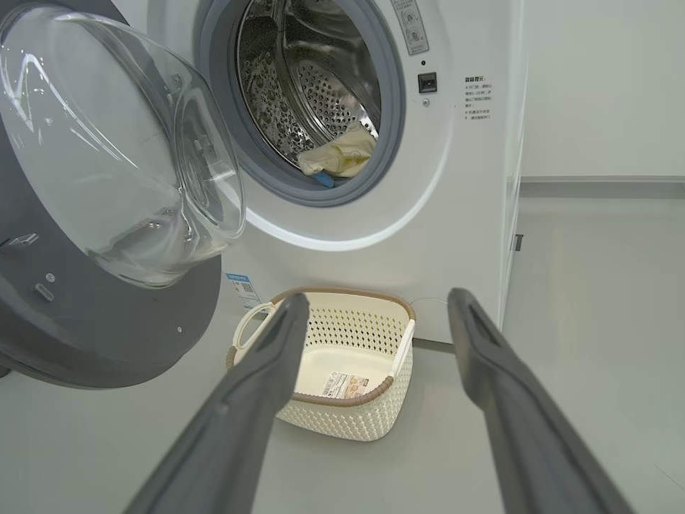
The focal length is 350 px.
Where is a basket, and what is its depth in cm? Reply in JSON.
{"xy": [343, 407], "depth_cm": 43.0}
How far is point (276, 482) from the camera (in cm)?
48.9
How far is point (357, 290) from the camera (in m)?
0.613
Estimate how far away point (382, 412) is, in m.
0.461
